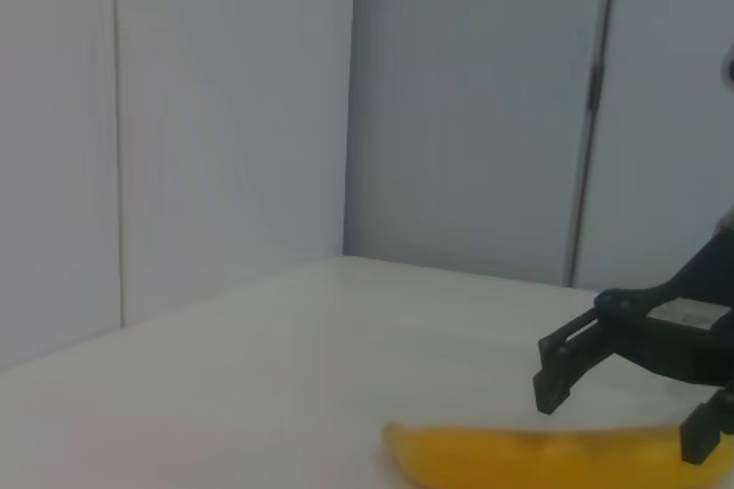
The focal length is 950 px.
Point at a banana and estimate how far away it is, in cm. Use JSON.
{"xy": [497, 467], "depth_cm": 47.4}
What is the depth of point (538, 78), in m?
0.944
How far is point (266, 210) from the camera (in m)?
0.921
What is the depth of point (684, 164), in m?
0.890
